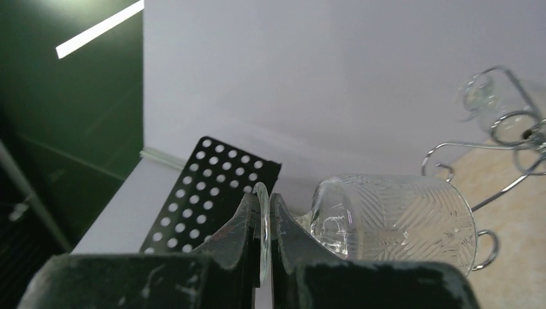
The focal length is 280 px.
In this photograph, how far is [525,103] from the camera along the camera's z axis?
0.62 m

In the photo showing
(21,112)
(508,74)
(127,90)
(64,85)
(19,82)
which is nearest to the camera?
(508,74)

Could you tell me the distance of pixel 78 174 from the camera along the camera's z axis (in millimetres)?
1777

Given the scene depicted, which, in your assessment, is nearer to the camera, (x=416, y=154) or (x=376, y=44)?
(x=376, y=44)

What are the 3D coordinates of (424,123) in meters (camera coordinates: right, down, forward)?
(0.399, -0.086, 0.728)

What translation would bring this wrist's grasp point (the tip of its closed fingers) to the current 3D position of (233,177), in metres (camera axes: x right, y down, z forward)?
(-0.114, 0.044, 0.680)

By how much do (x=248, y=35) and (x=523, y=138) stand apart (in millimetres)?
668

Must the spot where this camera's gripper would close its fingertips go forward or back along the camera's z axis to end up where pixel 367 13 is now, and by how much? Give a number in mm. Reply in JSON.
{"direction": "forward", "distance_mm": 424}

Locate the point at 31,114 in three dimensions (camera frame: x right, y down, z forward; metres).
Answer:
(-1.277, -0.220, 1.455)

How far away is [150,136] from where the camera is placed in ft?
3.51

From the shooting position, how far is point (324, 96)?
0.75 meters

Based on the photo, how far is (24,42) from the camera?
1.18 meters

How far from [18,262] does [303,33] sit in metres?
2.92

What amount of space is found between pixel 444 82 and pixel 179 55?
0.68 m

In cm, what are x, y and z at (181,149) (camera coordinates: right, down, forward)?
(-35.6, -2.9, 107.7)

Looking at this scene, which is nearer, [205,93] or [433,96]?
[433,96]

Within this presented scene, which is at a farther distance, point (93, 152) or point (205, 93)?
point (93, 152)

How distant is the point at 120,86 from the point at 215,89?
580 mm

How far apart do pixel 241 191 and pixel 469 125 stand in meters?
0.63

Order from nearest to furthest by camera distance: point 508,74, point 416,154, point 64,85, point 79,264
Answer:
point 79,264, point 508,74, point 416,154, point 64,85

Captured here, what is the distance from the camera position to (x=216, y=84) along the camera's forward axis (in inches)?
31.85

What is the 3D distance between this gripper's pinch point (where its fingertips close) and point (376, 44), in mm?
585

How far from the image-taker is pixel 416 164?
0.84 meters

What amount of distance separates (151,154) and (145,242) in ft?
1.52

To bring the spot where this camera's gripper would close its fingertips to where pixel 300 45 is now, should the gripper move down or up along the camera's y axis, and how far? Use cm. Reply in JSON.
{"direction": "up", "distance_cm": 28.5}

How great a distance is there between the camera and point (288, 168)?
100.6 centimetres

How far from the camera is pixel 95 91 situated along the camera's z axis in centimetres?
121.3
